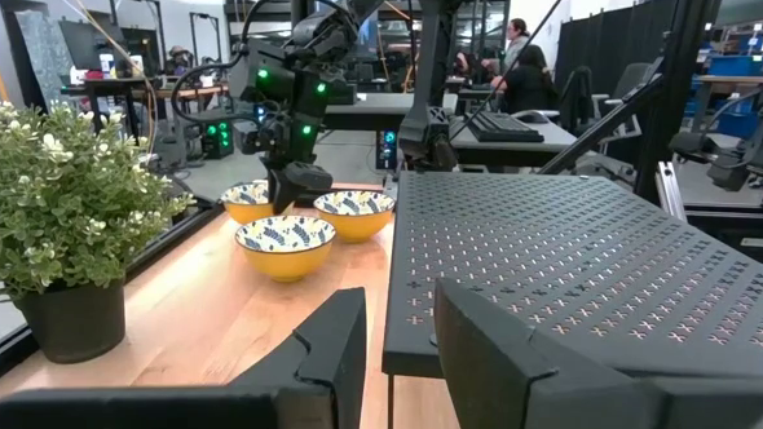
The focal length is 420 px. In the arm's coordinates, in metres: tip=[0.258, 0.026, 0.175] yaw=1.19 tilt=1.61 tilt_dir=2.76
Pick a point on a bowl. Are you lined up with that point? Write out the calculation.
Bowl: pixel (279, 256)
Spot straight below the gripper: below the picture
Gap right in the picture ≈ -0.095 m
Gap up in the picture ≈ 0.335 m
Picture right, in the arm's axes = (cos(yaw), sin(yaw)) = (cos(1.19), sin(1.19)) = (0.372, 0.928)
Picture up, in the arm's axes = (-sin(yaw), cos(yaw)) = (-0.928, 0.372)
Move = gap right * picture right + gap up * picture up = -0.095 * (0.372, 0.928) + 0.335 * (-0.928, 0.372) = (-0.346, 0.036) m
Target = tip + move = (0.258, 0.026) + (-0.346, 0.036) = (-0.088, 0.062) m
Distance to move = sqrt((-0.346)^2 + 0.036^2) = 0.348 m
Lined up (within 0.02 m)? 0.348 >= 0.02, so no
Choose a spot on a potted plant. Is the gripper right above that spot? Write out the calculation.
Potted plant: pixel (56, 208)
Spot straight below the gripper: below the picture
Gap right in the picture ≈ -0.219 m
Gap up in the picture ≈ 0.179 m
Picture right, in the arm's axes = (cos(yaw), sin(yaw)) = (cos(1.19), sin(1.19)) = (0.372, 0.928)
Picture up, in the arm's axes = (-sin(yaw), cos(yaw)) = (-0.928, 0.372)
Move = gap right * picture right + gap up * picture up = -0.219 * (0.372, 0.928) + 0.179 * (-0.928, 0.372) = (-0.248, -0.137) m
Target = tip + move = (0.258, 0.026) + (-0.248, -0.137) = (0.010, -0.111) m
Distance to move = sqrt((-0.248)^2 + (-0.137)^2) = 0.283 m
Lined up (within 0.02 m)? 0.283 >= 0.02, so no
